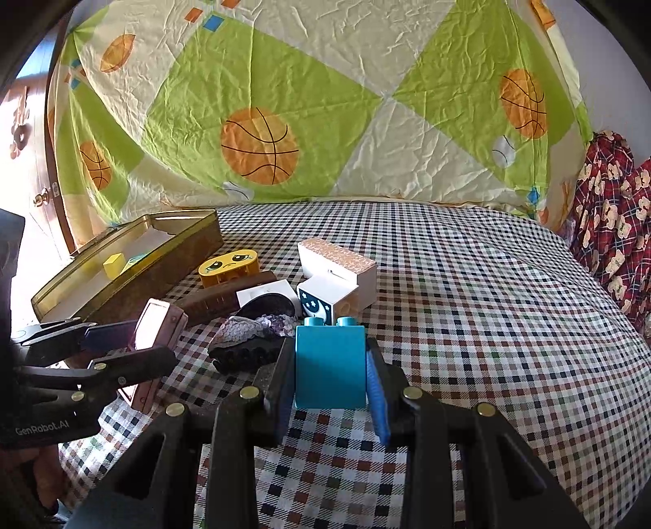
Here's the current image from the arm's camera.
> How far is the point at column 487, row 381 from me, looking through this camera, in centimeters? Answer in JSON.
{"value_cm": 13.7}
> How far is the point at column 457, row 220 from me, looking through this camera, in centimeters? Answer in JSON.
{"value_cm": 38.2}
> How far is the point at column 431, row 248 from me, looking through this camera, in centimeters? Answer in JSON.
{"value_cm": 30.5}
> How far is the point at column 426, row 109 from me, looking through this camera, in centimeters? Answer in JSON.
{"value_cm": 34.3}
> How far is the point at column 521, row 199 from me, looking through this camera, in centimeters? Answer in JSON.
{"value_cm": 39.2}
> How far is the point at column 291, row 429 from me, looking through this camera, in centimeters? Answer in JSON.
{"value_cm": 12.3}
